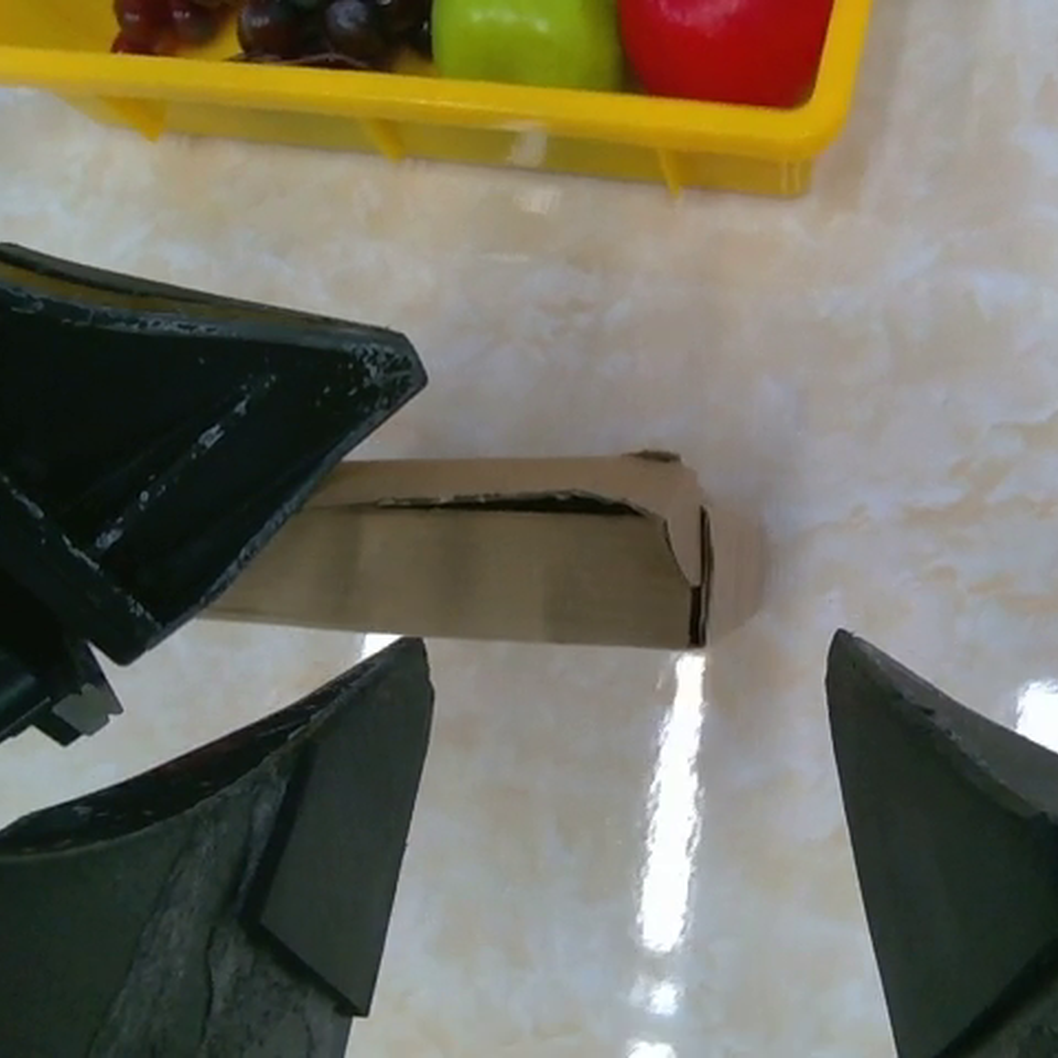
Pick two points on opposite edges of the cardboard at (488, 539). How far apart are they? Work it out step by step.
True span ≈ 4.1 cm
Endpoints: (484, 637), (492, 459)
Span in the image = √((492 − 484)² + (637 − 459)²) = 178 px
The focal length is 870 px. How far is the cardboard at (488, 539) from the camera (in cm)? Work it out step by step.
Distance = focal length × true span / span in the image = 870 × 4.1 / 178 = 20.0 cm
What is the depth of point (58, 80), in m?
0.344
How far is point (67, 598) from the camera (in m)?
0.145
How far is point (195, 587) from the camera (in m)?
0.165
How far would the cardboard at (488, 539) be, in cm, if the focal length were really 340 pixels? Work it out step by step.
Distance = focal length × true span / span in the image = 340 × 4.1 / 178 = 7.8 cm
